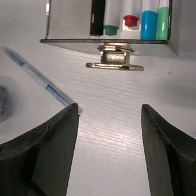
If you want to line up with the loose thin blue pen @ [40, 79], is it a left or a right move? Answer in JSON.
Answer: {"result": "left"}
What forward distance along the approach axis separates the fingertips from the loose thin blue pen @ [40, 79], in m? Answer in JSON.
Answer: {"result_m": 0.114}
